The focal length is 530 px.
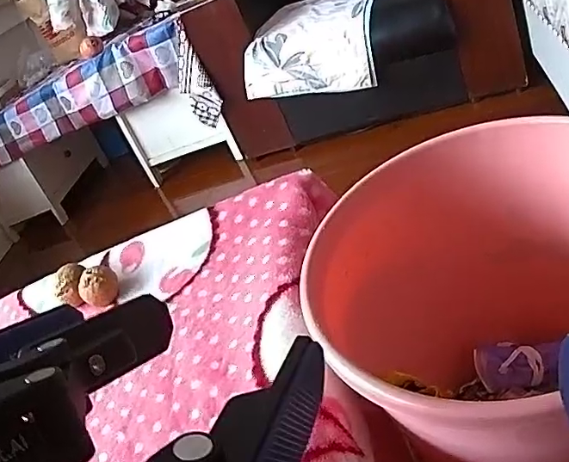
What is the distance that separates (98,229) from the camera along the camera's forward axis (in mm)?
1929

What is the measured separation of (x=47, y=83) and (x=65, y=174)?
0.506 meters

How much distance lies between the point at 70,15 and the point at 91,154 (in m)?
0.751

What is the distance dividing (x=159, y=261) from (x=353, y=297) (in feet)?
0.626

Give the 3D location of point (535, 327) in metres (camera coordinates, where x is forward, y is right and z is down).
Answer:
(0.404, 0.207, 0.084)

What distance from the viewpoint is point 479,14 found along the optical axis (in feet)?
4.116

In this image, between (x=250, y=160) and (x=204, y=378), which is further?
(x=250, y=160)

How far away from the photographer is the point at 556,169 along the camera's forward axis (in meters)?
0.321

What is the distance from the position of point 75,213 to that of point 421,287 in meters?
2.056

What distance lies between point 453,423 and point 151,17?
1.786 meters

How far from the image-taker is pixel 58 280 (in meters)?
0.442

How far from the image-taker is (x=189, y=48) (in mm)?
1499

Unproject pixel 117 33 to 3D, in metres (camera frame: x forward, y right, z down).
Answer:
(1.797, -0.651, -0.695)

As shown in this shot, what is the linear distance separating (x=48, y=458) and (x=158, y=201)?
1808 mm

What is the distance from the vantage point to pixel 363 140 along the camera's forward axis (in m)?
1.532

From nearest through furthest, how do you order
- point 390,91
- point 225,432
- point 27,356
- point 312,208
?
point 225,432
point 27,356
point 312,208
point 390,91

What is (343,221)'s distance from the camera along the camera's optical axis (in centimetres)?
32.7

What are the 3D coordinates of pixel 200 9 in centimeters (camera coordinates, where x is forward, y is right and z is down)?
(142.0, -27.1, -61.4)

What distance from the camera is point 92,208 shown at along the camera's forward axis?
2.098m

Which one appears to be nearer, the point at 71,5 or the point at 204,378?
the point at 204,378

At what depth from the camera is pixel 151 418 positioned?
31.0 cm

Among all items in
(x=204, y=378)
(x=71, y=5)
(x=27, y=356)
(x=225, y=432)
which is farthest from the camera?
(x=71, y=5)

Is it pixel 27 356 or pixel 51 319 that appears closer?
pixel 27 356
